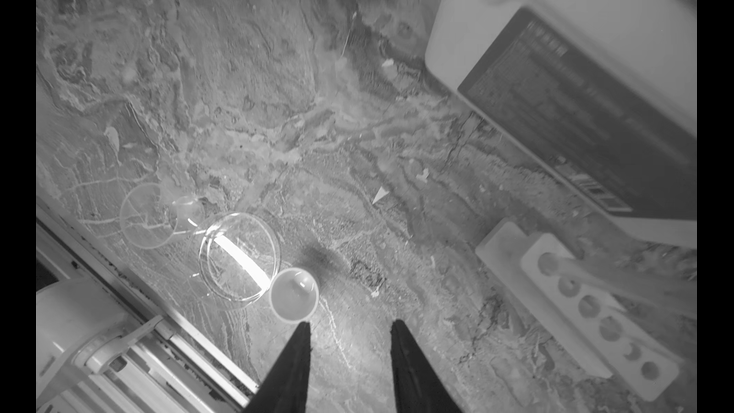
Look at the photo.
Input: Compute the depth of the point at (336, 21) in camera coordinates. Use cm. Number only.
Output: 25.0
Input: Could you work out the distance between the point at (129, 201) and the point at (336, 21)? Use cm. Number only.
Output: 28.9
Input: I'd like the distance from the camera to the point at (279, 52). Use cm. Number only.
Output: 25.1
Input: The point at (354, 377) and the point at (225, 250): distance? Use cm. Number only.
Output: 18.0
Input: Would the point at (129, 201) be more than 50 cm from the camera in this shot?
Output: no
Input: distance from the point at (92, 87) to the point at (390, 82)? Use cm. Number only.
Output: 33.1
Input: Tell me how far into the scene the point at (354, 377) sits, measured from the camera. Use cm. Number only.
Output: 23.2
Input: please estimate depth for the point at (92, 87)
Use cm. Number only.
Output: 25.7
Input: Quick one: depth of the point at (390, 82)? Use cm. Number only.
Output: 24.5
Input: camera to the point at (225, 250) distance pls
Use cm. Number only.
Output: 24.3
